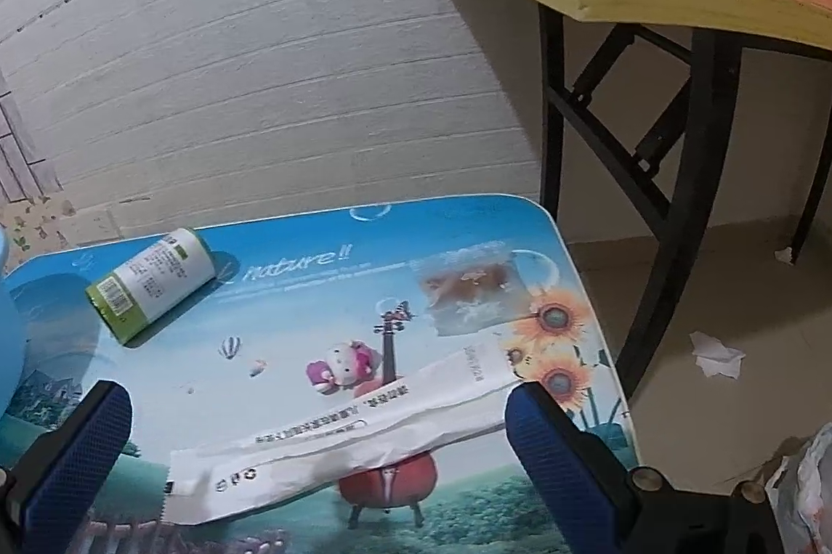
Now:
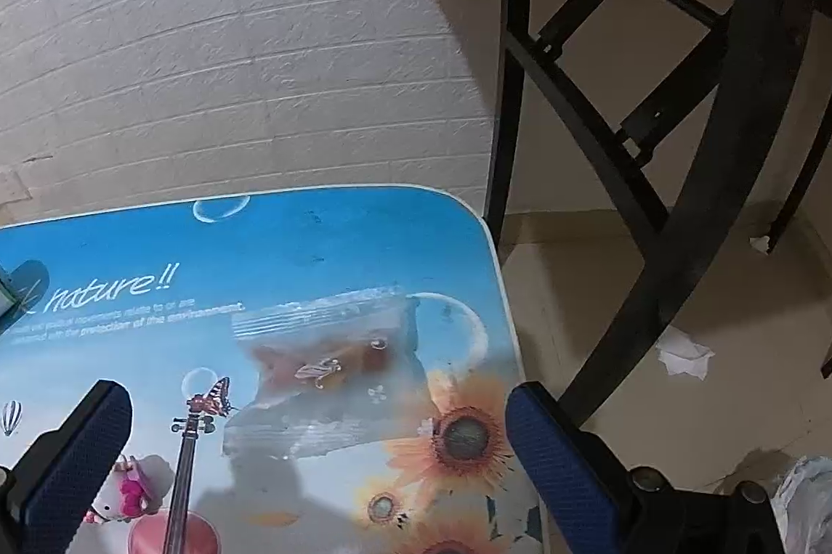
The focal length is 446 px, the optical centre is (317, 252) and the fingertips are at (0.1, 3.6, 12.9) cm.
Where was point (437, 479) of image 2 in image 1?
[544, 338]
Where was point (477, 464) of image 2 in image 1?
[565, 330]
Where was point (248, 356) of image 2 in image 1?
[420, 286]
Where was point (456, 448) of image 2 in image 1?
[551, 322]
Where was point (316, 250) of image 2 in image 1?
[449, 231]
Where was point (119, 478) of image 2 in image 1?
[354, 352]
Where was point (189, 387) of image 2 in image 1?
[381, 309]
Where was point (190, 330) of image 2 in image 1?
[374, 278]
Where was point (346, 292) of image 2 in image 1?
[476, 245]
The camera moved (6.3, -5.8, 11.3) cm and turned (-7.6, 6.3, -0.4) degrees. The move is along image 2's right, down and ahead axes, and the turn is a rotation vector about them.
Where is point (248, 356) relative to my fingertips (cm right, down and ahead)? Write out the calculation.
Same point in image 1: (420, 286)
Lens distortion: small
Without the rotation = (420, 286) rotated by (7.6, -6.3, 0.4) degrees = (369, 227)
Disparity in y = 227 - 356 = -129 px
Pixels from centre = 227 - 252 = -25 px
Depth = (focal length × move down - pixels from centre × move ahead) / disparity = (446 × (-5.8) - (-25) × 11.3) / (-129) = (-2586.8 - (-282.5)) / (-129) = -2304.3 / (-129) = 17.9 cm
Right of the camera ≈ -2.9 cm
Down from the camera ≈ 4.3 cm
Offset = (right, down, depth) - fingertips = (-2.9, 4.3, 17.9) - (0.1, 3.6, 12.9) = (-3.0, 0.7, 5.0) cm
Is that point where the fingertips would close? no
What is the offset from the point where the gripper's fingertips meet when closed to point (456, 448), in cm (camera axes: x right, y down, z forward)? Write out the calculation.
Same point in image 1: (551, 322)
Lens distortion: large, but it mostly cancels out here
Without the rotation = (551, 322) rotated by (7.6, -6.3, 0.4) degrees = (489, 262)
Disparity in y = 262 - 448 = -186 px
Pixels from centre = 262 - 252 = 10 px
Depth = (focal length × move down - pixels from centre × move ahead) / disparity = (446 × (-5.8) - 10 × 11.3) / (-186) = (-2586.8 - 113) / (-186) = -2699.8 / (-186) = 14.5 cm
Right of the camera ≈ 5.0 cm
Down from the camera ≈ 7.1 cm
Offset = (right, down, depth) - fingertips = (5.0, 7.1, 14.5) - (0.1, 3.6, 12.9) = (4.9, 3.5, 1.6) cm
Is that point where the fingertips would close? no
